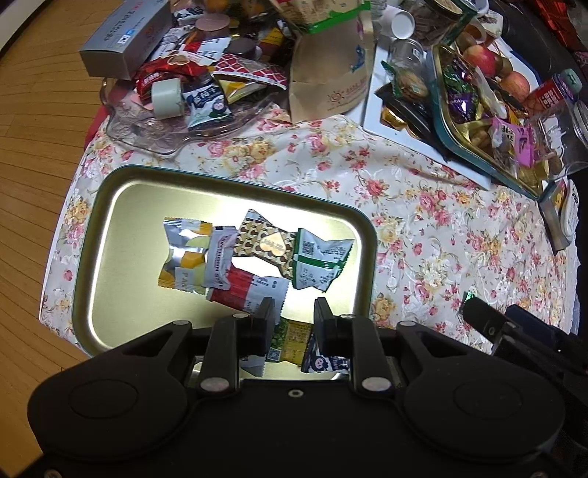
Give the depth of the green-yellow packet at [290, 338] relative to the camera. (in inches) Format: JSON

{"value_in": 10.6}

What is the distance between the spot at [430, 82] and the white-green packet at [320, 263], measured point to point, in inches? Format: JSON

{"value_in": 12.3}

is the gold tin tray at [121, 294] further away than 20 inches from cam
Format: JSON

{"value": false}

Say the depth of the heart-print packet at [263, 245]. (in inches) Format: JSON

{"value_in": 10.8}

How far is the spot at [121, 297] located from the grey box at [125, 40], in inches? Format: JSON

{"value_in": 11.9}

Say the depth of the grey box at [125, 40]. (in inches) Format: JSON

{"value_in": 8.4}

